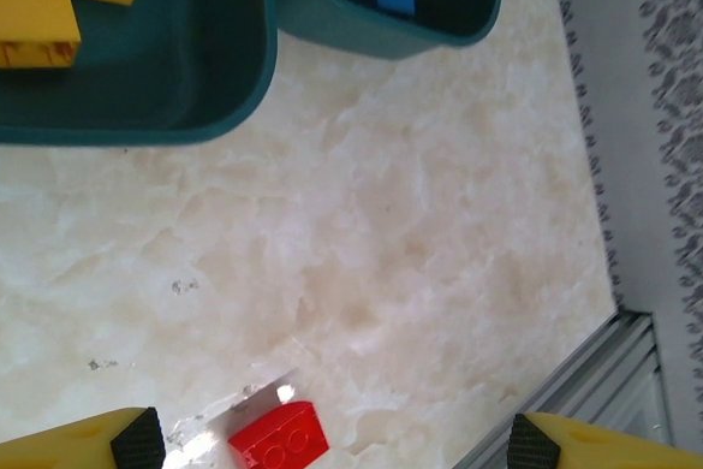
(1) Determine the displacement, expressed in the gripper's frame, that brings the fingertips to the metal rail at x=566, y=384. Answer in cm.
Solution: You'd move 22.9 centimetres right, 24.1 centimetres down and 29.7 centimetres forward.
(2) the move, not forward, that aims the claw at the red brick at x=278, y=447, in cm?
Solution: Correction is 3.1 centimetres left and 13.0 centimetres down.
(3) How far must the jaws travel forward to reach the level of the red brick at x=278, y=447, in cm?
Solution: Around 11.5 centimetres to go.
